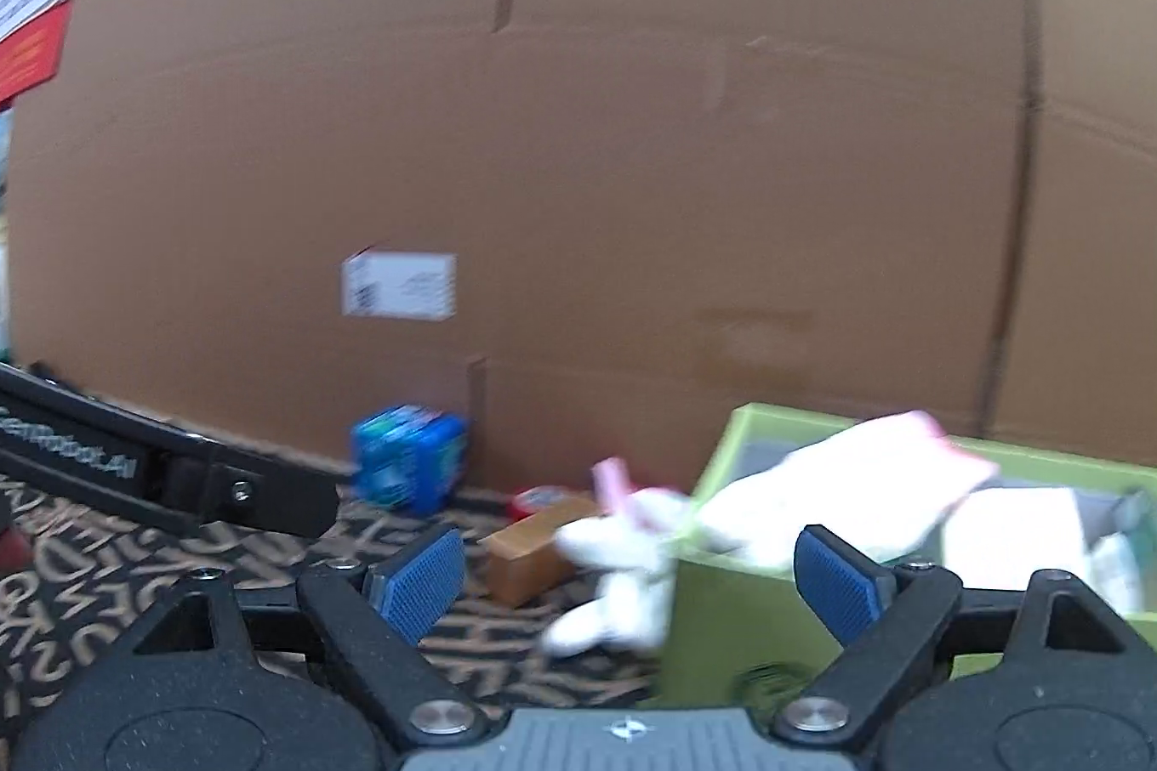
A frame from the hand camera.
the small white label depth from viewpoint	40 centimetres.
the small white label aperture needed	5 centimetres.
